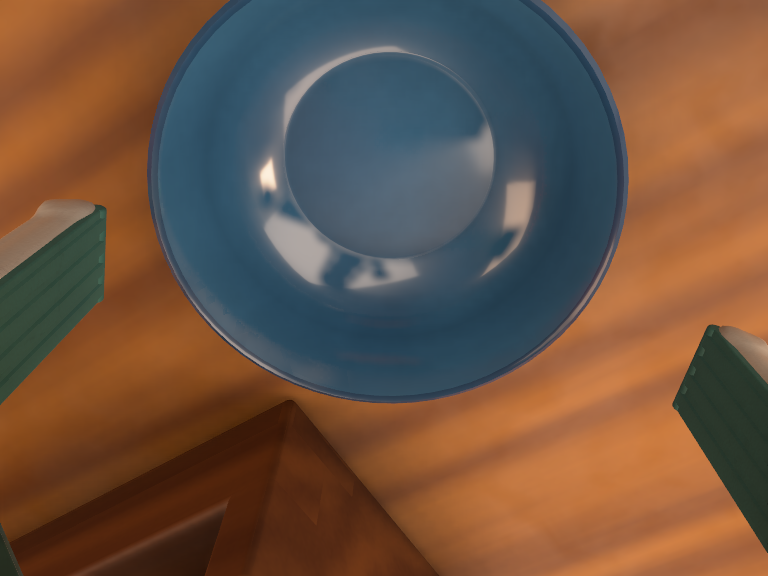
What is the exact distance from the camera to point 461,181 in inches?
9.17

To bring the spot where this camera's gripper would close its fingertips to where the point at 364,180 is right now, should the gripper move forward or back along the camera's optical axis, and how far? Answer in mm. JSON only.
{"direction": "forward", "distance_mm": 62}

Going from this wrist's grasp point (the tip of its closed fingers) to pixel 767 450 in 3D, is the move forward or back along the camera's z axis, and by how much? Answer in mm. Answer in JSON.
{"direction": "back", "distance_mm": 32}

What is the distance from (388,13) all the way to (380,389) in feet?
0.37

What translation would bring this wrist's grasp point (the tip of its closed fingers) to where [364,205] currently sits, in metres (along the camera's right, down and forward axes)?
(-0.012, -0.033, 0.066)

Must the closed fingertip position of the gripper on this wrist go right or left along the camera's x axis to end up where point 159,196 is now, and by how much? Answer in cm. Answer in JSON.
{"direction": "left", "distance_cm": 6.7}

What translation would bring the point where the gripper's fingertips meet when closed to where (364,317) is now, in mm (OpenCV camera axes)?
(-12, 5, 71)

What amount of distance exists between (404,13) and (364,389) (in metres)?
0.11

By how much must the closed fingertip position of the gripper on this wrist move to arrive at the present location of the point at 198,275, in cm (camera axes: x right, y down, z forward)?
(-6.0, -0.9, 3.8)

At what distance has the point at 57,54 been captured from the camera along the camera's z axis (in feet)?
0.74

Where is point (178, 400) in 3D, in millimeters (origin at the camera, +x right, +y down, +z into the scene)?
(-84, 46, 288)

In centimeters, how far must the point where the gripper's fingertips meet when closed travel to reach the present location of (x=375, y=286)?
7.5

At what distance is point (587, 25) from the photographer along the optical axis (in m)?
0.22

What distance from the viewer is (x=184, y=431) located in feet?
0.97

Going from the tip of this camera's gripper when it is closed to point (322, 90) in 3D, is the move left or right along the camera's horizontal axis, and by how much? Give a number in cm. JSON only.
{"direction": "left", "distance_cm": 2.4}

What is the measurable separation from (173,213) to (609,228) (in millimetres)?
122

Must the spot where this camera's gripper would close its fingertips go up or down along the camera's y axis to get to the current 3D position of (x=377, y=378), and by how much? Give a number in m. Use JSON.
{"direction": "down", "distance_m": 0.024}

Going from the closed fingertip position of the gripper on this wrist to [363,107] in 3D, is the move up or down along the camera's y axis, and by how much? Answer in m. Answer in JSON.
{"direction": "up", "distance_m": 0.062}

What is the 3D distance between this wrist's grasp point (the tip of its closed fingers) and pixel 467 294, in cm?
7.2

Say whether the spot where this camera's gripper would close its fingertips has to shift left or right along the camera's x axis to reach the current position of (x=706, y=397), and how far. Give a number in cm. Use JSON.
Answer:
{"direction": "right", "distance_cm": 7.0}
